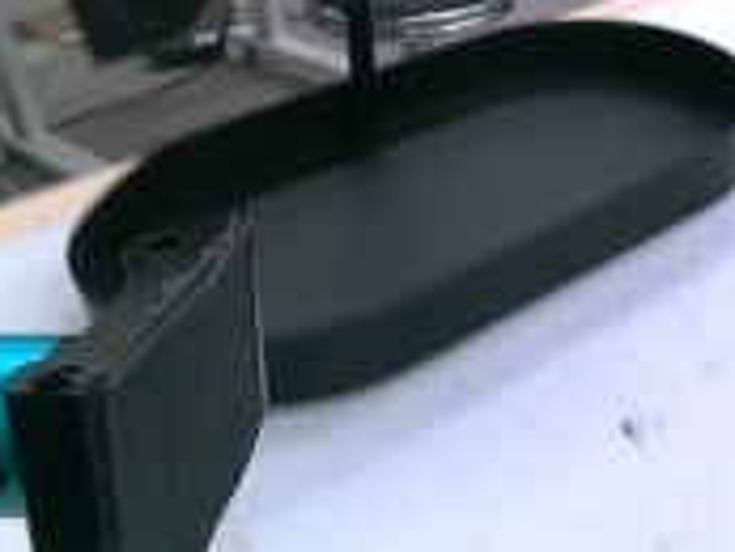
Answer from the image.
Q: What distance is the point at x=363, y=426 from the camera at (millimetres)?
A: 287 millimetres.
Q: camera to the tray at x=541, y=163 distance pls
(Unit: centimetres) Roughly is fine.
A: 40 centimetres.
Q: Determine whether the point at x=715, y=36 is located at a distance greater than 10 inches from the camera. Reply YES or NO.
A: YES.
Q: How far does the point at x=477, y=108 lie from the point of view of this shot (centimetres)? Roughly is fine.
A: 45 centimetres.
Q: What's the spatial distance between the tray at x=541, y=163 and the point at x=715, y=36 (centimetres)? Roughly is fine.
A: 17 centimetres.
